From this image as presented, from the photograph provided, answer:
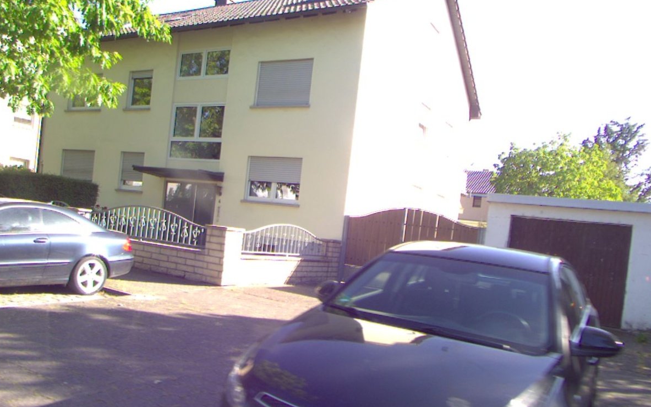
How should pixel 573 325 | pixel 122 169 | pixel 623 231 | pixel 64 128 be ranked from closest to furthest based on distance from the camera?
pixel 573 325
pixel 623 231
pixel 122 169
pixel 64 128

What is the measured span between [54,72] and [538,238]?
35.6 ft

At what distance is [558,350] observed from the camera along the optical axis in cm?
299

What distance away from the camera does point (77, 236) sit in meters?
8.56

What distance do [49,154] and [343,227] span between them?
13610 millimetres

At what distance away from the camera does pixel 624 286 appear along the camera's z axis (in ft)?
38.3

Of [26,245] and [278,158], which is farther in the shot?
[278,158]

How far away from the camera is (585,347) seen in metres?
3.05

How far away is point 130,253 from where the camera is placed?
950 cm

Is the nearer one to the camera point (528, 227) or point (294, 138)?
point (528, 227)

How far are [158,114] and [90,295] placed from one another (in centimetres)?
1118

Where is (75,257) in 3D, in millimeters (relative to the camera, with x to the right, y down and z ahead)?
(-3991, 826, 8499)

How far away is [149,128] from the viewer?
19.0m

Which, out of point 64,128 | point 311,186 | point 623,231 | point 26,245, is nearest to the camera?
point 26,245

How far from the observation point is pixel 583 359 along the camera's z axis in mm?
3080

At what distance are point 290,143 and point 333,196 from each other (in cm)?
212

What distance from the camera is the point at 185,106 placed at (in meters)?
18.3

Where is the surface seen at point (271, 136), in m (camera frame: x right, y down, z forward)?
(-1.63, -1.93, 16.37)

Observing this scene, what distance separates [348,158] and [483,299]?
10111mm

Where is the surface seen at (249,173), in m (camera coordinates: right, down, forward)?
(-2.35, -0.88, 16.74)

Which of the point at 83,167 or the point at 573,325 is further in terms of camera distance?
the point at 83,167

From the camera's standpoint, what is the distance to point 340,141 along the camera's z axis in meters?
15.2

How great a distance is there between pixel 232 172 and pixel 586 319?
1384 cm
